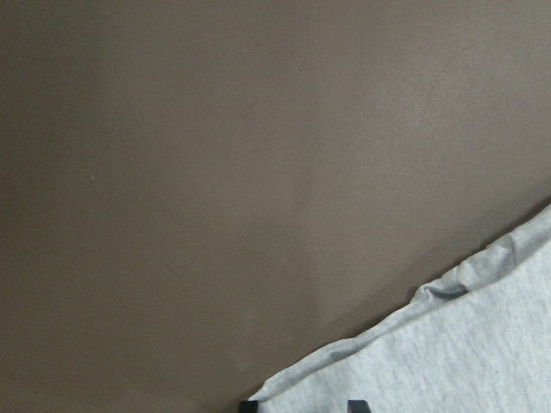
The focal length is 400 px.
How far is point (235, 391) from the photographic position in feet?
0.530

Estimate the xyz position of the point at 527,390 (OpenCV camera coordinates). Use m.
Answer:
(0.109, 0.079, 0.172)

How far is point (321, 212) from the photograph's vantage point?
0.576ft

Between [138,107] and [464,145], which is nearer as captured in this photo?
[138,107]

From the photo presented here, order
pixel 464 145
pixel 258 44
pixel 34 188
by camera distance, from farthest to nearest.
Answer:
pixel 464 145 → pixel 258 44 → pixel 34 188

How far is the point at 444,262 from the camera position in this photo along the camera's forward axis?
7.46 inches

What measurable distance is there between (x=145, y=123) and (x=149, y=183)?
0.95 inches

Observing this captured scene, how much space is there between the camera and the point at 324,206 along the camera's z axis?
0.176 metres

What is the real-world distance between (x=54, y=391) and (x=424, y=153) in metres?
0.183

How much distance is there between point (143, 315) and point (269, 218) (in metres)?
0.063

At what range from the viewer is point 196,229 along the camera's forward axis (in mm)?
162

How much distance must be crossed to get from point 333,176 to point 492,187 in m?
0.084

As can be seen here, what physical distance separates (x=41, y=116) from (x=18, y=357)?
0.290 ft

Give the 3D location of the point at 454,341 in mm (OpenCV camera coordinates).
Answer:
(75, 56, 168)

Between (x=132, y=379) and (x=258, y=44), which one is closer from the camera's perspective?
(x=132, y=379)

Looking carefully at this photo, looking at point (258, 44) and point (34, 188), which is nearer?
point (34, 188)

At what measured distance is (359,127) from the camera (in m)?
0.183

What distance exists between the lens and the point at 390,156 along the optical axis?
0.609 ft

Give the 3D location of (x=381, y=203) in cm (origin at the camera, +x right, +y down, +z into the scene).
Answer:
(4.8, -0.2, 18.3)

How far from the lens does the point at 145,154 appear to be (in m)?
0.158

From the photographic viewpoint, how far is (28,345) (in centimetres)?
14.4

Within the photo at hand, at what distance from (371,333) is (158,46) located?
14.7 centimetres

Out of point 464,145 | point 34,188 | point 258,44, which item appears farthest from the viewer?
point 464,145
